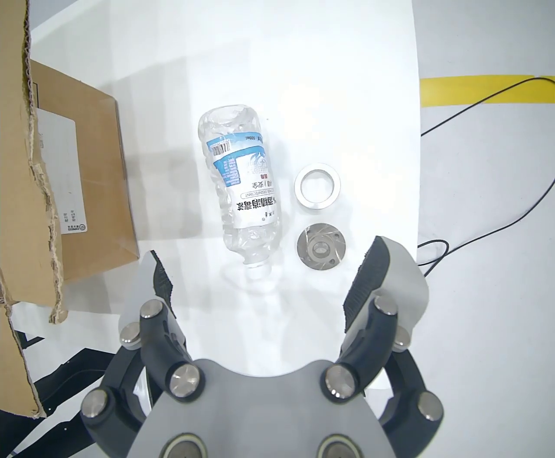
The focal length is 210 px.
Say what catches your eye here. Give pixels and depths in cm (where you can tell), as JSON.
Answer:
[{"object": "silver metal rings", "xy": [317, 186]}, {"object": "white counter", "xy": [347, 86], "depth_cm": 22.5}]

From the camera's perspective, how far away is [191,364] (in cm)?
6.1

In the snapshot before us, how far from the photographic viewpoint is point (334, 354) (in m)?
0.279

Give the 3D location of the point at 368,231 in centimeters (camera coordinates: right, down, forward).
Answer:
(11.2, 0.2, 24.5)

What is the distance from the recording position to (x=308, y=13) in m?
0.221

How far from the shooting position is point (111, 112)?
279 mm

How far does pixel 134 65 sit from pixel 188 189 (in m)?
0.192

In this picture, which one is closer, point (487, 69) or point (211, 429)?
point (211, 429)

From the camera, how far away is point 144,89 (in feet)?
0.905

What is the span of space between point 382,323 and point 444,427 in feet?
4.029

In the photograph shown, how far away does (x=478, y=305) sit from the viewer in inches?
27.78

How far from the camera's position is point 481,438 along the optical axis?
0.742 metres

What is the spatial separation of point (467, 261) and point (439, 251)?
0.099m

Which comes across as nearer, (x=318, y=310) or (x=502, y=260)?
(x=318, y=310)

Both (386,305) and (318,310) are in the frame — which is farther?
(318,310)

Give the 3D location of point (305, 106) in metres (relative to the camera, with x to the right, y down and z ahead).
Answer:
(0.038, -0.142, 0.237)

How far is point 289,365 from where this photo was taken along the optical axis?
0.296 meters

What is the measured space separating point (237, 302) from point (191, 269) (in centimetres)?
8.2
